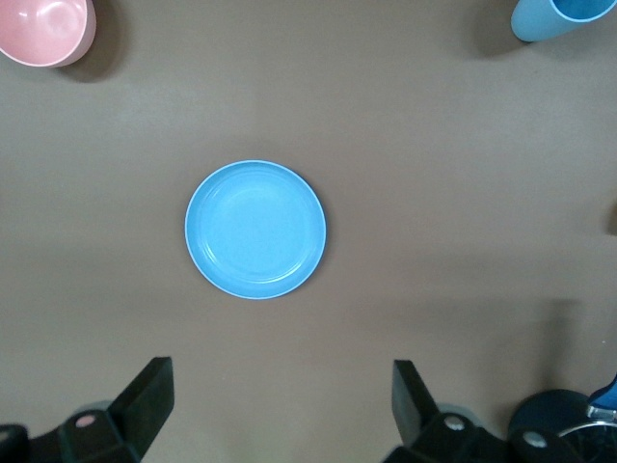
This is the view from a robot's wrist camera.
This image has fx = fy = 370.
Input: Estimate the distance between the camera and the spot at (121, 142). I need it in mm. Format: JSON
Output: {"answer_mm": 537}
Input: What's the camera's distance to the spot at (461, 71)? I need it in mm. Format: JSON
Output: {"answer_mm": 506}
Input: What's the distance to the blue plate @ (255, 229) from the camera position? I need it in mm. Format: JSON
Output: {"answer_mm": 548}
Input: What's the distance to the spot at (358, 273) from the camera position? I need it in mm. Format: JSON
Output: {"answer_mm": 562}
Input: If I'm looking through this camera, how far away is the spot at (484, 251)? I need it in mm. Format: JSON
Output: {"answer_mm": 550}
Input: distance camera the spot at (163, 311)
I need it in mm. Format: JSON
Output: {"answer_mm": 582}
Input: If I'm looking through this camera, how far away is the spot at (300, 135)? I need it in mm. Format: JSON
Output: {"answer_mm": 527}
